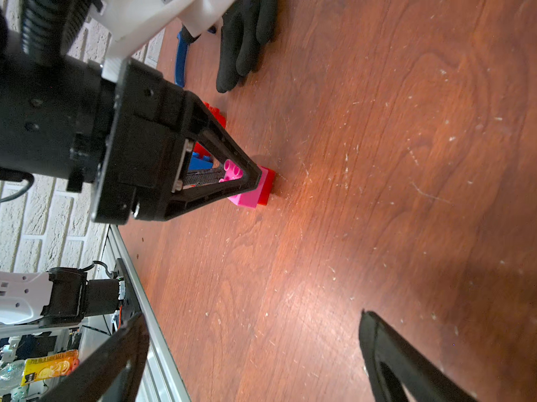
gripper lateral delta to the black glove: left by 8 millimetres
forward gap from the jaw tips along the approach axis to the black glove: 235 millimetres
